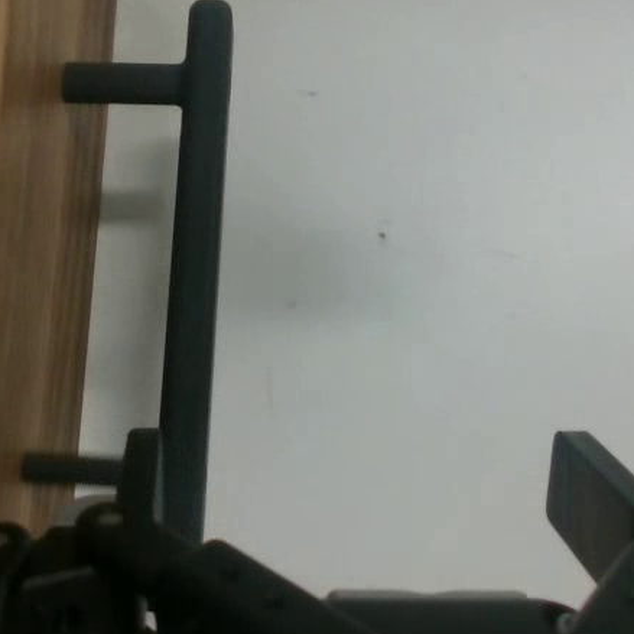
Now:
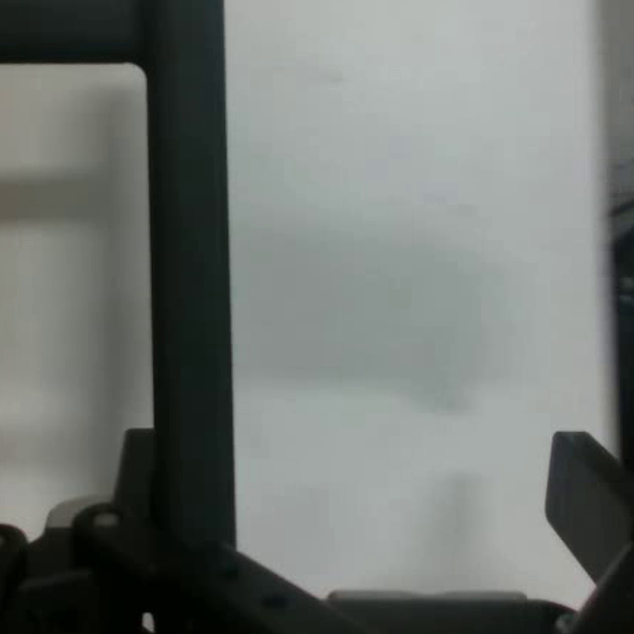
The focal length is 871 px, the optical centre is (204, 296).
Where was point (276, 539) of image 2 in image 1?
out of view
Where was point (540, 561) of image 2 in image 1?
out of view
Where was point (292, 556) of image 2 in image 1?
out of view
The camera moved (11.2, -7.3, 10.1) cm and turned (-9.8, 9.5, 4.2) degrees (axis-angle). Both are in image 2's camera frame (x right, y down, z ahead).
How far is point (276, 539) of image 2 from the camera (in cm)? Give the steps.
In image 1: out of view, so can't triangulate
Depth by eye ≈ 24.6 cm
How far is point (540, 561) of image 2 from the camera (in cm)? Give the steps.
In image 1: out of view, so can't triangulate
Depth by eye ≈ 24.8 cm
